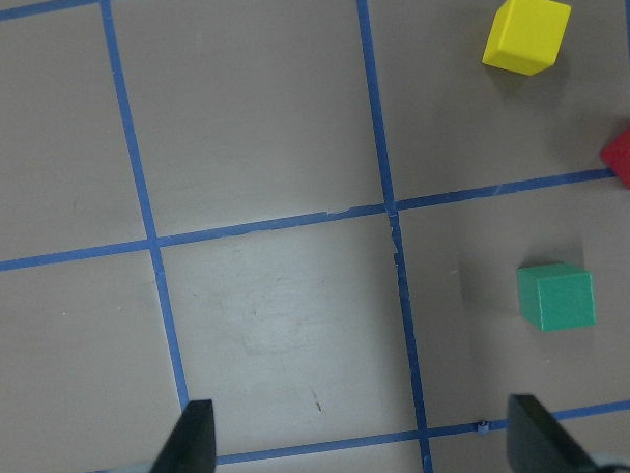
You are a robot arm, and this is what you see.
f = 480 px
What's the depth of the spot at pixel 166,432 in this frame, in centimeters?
51.6cm
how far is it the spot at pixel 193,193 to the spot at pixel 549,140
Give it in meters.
0.351m
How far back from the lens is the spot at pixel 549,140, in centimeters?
45.6cm
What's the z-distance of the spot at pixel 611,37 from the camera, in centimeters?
44.1cm
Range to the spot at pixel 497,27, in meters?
0.417m
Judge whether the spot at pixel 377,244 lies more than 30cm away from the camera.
Yes
